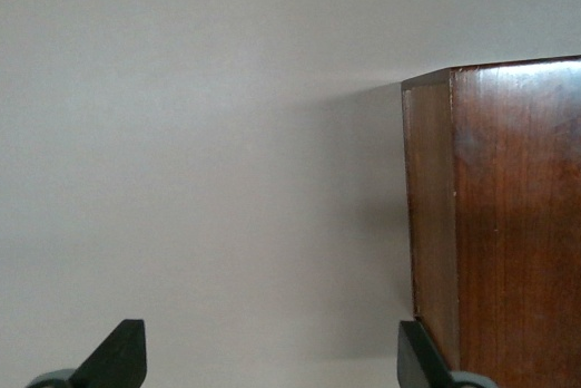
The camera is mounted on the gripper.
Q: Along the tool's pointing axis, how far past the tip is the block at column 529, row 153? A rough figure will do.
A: The block at column 529, row 153: 23 cm.
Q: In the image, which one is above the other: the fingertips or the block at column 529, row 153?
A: The block at column 529, row 153 appears above the fingertips in the image.
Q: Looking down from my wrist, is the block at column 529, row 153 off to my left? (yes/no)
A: No.
